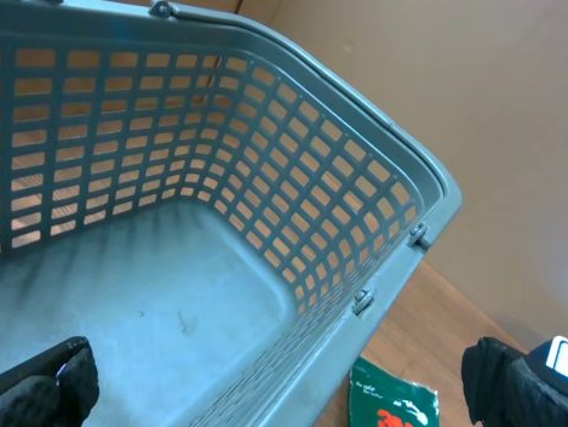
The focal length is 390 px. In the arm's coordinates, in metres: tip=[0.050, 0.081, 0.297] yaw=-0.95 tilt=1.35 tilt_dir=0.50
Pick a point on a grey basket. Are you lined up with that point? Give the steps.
Grey basket: pixel (262, 159)
Spot straight below the gripper: below the image
Error right in the image ≈ 0.052 m
Error up in the image ≈ 0.360 m
Image right, in the arm's axes = (cos(yaw), sin(yaw)) = (cos(-0.95), sin(-0.95)) = (0.582, -0.813)
Image up, in the arm's axes = (-sin(yaw), cos(yaw)) = (0.813, 0.582)
Move = error right × image right + error up × image up = 0.052 × (0.582, -0.813) + 0.360 × (0.813, 0.582) = (0.323, 0.167) m
Goal = tip + move = (0.050, 0.081) + (0.323, 0.167) = (0.373, 0.248) m
Distance to move = √(0.323² + 0.167²) = 0.364 m
Lined up (within 0.02 m)? 0.364 ≥ 0.02, so no
